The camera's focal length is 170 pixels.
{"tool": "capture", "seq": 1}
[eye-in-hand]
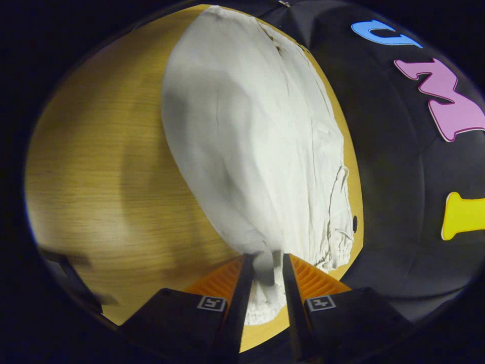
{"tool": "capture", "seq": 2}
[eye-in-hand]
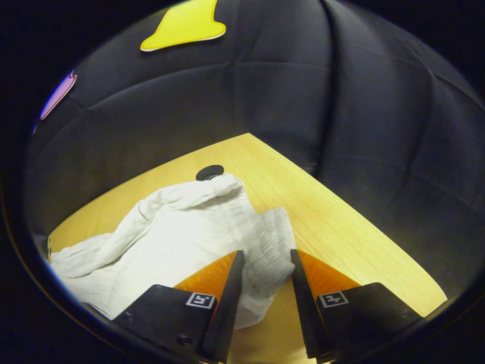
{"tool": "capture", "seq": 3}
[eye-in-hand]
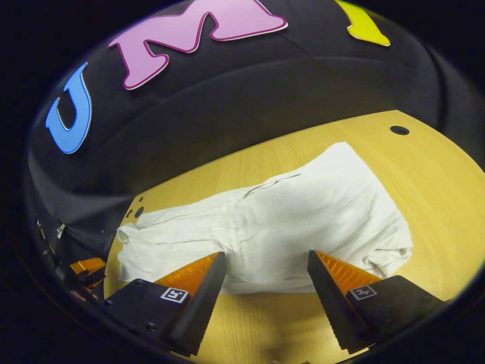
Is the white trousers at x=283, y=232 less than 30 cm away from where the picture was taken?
Yes
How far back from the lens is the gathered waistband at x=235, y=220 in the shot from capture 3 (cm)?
It's roughly 22.4 cm from the lens.
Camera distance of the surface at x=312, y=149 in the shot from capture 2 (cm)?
Depth: 44.9 cm.
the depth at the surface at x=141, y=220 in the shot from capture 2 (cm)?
Its depth is about 19.1 cm.
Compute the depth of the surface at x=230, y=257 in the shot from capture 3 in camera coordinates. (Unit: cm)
18.6 cm, roughly.
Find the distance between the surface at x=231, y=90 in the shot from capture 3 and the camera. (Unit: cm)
Roughly 30.1 cm from the viewpoint.
